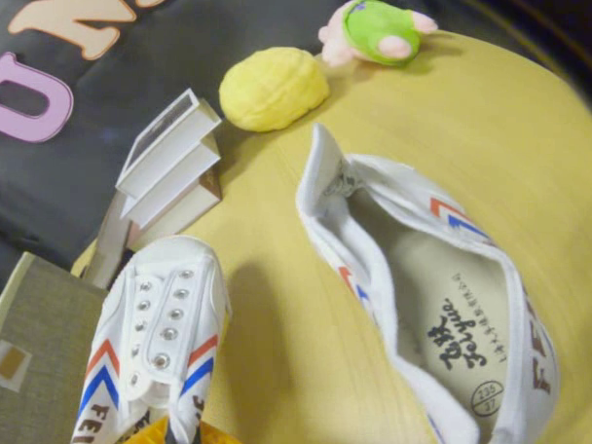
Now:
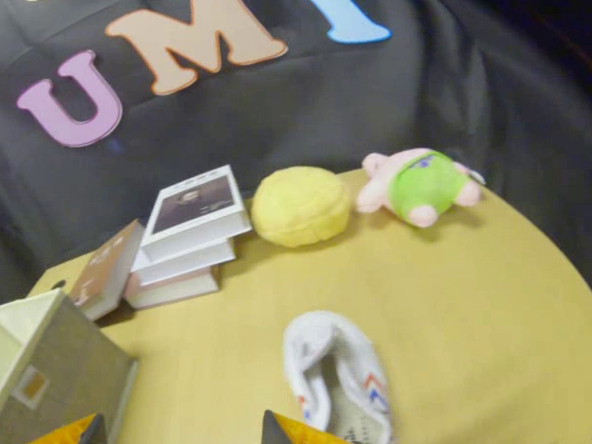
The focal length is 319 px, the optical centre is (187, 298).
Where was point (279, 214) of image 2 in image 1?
[244, 94]
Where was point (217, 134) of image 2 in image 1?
[170, 71]
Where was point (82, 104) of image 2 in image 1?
[31, 99]
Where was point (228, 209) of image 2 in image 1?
[187, 111]
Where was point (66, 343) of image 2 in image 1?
[45, 307]
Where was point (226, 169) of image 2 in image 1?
[187, 92]
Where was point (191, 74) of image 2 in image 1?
[112, 31]
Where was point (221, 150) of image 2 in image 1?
[182, 83]
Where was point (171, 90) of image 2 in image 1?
[102, 50]
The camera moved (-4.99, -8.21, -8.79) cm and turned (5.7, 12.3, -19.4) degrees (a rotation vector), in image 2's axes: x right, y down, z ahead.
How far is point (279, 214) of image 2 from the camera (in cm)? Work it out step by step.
Same point in image 1: (244, 94)
Lens distortion: too large to triangulate
Depth by eye ≈ 45.0 cm
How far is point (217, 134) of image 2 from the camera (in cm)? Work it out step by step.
Same point in image 1: (170, 71)
Lens distortion: too large to triangulate
Depth by eye ≈ 76.6 cm
